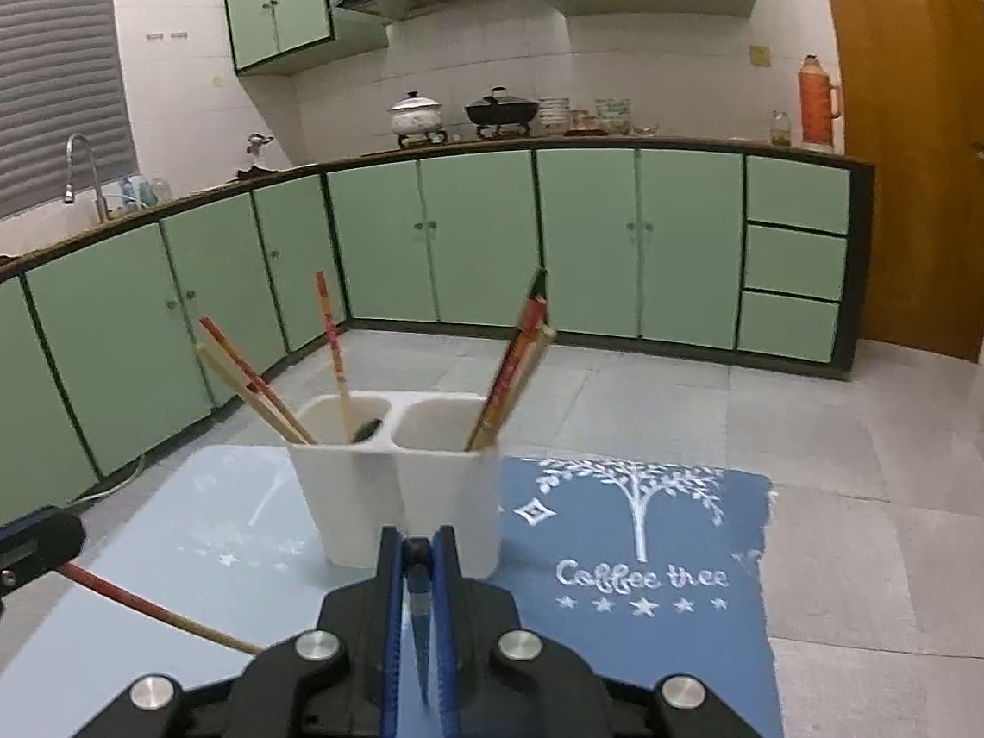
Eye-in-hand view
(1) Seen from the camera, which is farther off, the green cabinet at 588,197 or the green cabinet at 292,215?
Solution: green cabinet at 292,215
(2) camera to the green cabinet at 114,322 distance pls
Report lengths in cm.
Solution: 139.9
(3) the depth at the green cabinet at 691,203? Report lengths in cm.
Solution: 145.4
